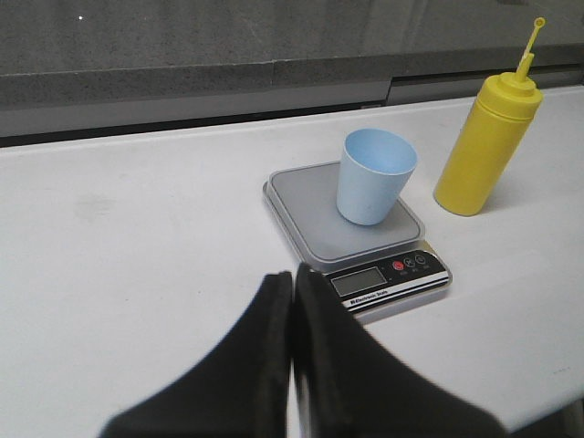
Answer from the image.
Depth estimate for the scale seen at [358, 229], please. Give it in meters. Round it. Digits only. 0.48
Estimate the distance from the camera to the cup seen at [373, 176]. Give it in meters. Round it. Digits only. 0.42
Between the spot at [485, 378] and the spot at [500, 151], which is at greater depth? spot at [500, 151]
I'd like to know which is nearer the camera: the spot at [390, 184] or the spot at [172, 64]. spot at [390, 184]
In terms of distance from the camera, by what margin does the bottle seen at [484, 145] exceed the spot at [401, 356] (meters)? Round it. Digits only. 0.09
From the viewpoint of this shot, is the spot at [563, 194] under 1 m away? yes
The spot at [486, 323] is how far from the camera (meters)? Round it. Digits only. 0.45
